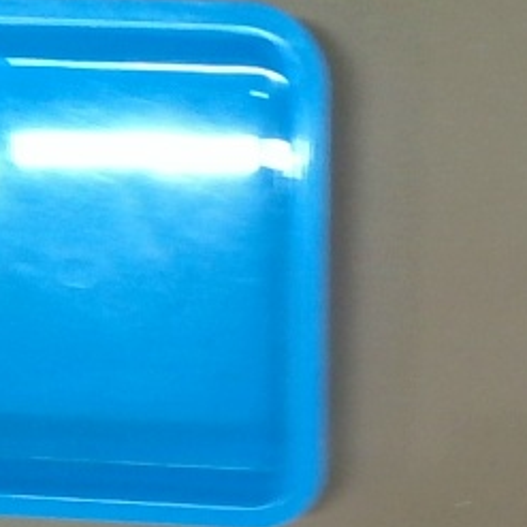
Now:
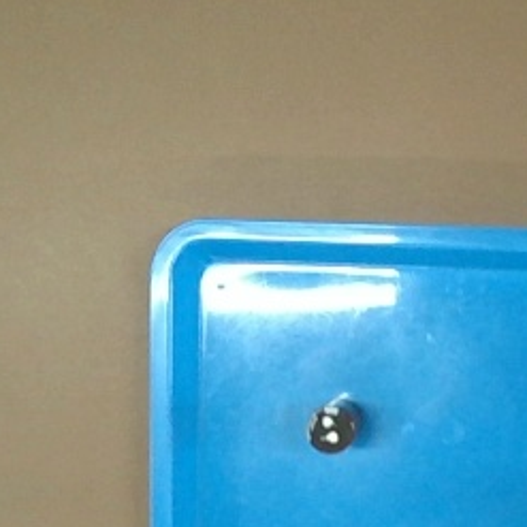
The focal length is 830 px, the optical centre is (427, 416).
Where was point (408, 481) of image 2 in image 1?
[30, 334]
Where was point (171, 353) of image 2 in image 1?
out of view
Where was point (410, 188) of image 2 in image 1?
out of view
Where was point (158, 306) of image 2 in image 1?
out of view
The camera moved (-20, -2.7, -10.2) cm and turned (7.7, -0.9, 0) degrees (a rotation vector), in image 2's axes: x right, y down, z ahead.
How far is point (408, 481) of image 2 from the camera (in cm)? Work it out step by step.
Match in image 1: (30, 334)
Lens distortion: small
Corrected for the turn = (30, 334) rotated by (-7.7, 0.9, 0) degrees = (48, 446)
Parallax in x = 48 - 408 = -360 px
Pixels from centre = 48 - 427 = -379 px
Depth = (focal length * move right - pixels from centre * move ahead) / parallax = (830 * (-20) - (-379) * (-10.2)) / (-360) = (-16600 - 3865.8) / (-360) = -20465.8 / (-360) = 56.8 cm
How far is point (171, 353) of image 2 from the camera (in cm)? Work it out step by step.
Match in image 1: out of view, so can't triangulate
Depth by eye ≈ 53.7 cm
